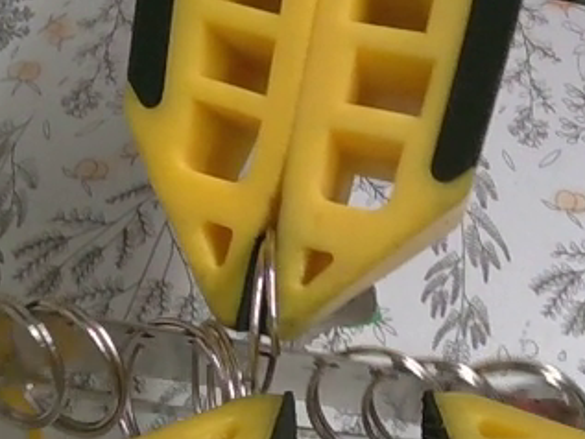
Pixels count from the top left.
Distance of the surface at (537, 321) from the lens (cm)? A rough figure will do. Estimated at 27cm.
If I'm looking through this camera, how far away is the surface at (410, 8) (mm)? 99mm from the camera.
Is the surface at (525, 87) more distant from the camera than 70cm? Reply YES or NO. NO
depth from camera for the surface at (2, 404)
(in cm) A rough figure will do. Maybe 25cm.
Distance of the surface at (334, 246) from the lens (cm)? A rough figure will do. 10cm.
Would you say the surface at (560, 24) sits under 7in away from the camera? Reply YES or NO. NO
